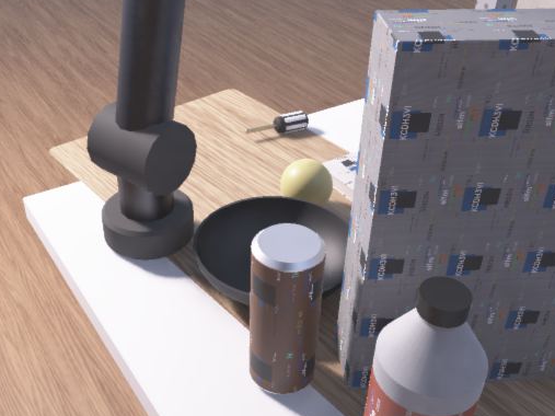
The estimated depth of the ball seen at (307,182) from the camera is 707 mm.
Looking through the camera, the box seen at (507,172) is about 437 mm away.
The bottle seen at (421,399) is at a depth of 400 mm.
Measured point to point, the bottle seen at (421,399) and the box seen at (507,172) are 152 mm apart.
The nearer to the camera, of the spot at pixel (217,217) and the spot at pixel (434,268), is the spot at pixel (434,268).
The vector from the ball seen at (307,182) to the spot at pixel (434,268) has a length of 252 mm.
